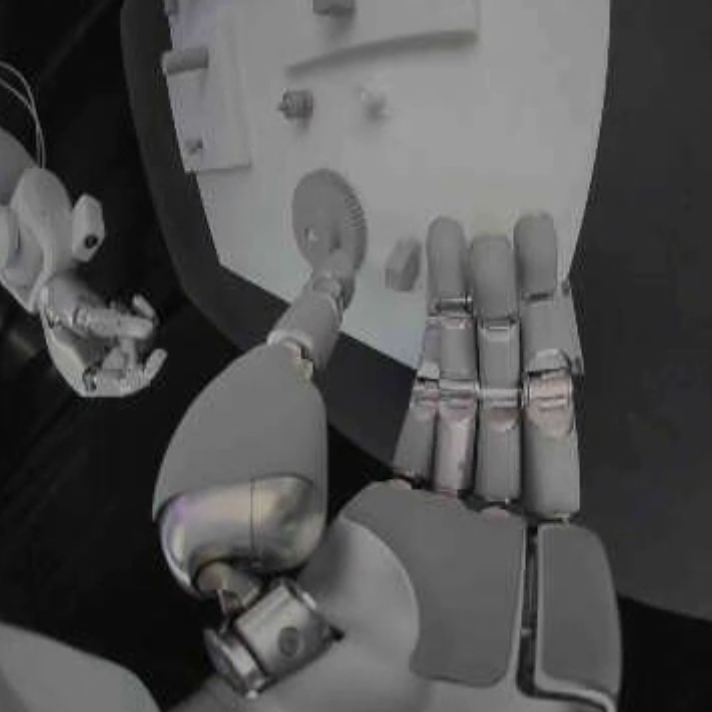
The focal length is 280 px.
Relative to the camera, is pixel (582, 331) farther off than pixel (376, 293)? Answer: nope
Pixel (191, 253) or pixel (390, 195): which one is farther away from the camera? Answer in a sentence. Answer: For pixel (191, 253) versus pixel (390, 195), the deeper object is pixel (191, 253).
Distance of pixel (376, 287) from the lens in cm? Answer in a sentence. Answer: The depth of pixel (376, 287) is 17.4 cm.
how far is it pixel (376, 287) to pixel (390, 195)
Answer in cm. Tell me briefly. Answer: Straight-line distance, pixel (376, 287) to pixel (390, 195): 5.2 cm.
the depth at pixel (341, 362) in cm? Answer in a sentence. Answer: Looking through the camera, pixel (341, 362) is about 25.8 cm away.
